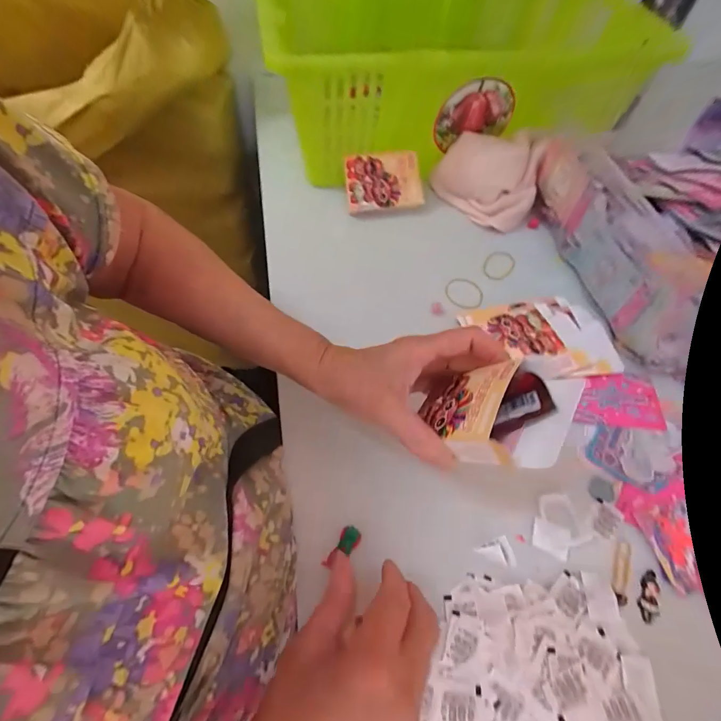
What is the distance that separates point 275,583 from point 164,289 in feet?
0.740

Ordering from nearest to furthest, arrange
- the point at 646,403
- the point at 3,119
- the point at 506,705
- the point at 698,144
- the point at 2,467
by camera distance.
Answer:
1. the point at 2,467
2. the point at 3,119
3. the point at 506,705
4. the point at 646,403
5. the point at 698,144

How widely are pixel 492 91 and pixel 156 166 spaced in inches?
19.97

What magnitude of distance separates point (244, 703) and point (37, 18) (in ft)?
2.480

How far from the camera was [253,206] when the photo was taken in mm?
672

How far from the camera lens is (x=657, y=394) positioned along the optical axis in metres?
0.387

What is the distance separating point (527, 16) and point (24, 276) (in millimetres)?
768

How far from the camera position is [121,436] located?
17.7cm

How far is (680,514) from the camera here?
0.320 m

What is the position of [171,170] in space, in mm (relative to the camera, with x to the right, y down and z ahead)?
(-304, -305, 623)

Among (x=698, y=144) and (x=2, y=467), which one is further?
(x=698, y=144)

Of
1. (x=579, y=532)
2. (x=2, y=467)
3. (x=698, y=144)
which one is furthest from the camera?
(x=698, y=144)

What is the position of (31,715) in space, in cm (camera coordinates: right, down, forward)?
(-12.1, 13.1, 14.2)

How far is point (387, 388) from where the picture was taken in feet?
0.896

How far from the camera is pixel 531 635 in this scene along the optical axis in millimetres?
273

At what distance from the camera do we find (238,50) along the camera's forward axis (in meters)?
0.567

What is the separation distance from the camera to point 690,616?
0.288m

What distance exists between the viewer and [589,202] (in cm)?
41.8

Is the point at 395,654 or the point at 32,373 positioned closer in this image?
the point at 32,373

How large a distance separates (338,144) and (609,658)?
54.5 centimetres

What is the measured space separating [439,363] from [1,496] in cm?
24.2

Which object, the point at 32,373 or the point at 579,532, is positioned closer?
the point at 32,373

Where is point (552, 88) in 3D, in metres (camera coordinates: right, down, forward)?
(0.217, -0.307, 0.437)
